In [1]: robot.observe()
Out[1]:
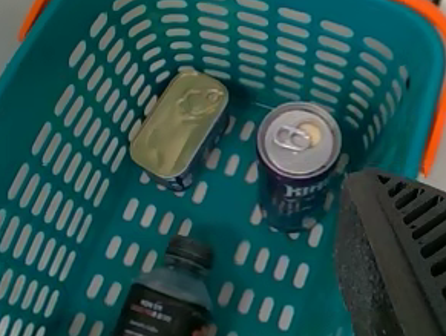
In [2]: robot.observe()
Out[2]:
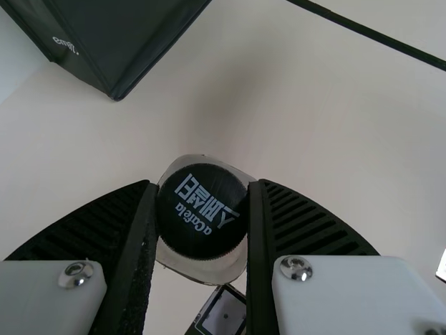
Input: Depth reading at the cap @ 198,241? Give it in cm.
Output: 11.3
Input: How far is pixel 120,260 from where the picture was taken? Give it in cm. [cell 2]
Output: 7.9
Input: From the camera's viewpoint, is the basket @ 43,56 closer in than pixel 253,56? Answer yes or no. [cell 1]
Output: Yes
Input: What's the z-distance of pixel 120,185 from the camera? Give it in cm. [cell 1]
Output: 54.3
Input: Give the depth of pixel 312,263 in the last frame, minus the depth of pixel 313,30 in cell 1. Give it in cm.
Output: -38.2
